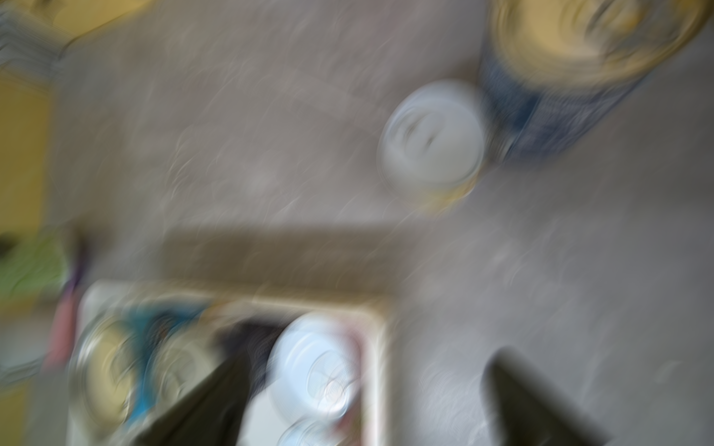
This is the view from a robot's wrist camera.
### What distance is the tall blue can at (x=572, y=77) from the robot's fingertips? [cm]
15.4 centimeters

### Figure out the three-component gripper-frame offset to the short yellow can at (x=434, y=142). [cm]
right by 5.1 centimeters / up by 5.5 centimeters / forward by 13.0 centimeters

